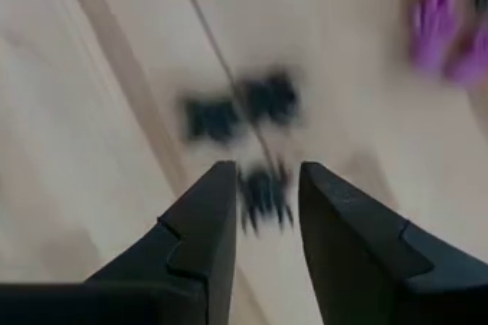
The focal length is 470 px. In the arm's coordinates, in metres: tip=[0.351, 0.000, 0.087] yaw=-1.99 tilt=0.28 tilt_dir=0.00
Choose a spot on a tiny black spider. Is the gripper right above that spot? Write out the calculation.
Tiny black spider: at (269, 95)
Going straight down, the gripper lands at: (284, 131)
Gap right in the image ≈ -0.007 m
Gap up in the image ≈ 0.015 m
Image right, in the arm's axes = (cos(yaw), sin(yaw)) = (cos(-1.99), sin(-1.99)) = (-0.407, -0.913)
Image up, in the arm's axes = (-sin(yaw), cos(yaw)) = (0.913, -0.407)
Move = gap right * image right + gap up * image up = -0.007 * (-0.407, -0.913) + 0.015 * (0.913, -0.407) = (0.017, 0.000) m
Target = tip + move = (0.351, 0.000) + (0.017, 0.000) = (0.368, 0.000) m
Length of the move = sqrt(0.017^2 + 0.000^2) = 0.017 m
Lined up (within 0.02 m)? 0.017 < 0.02, so yes
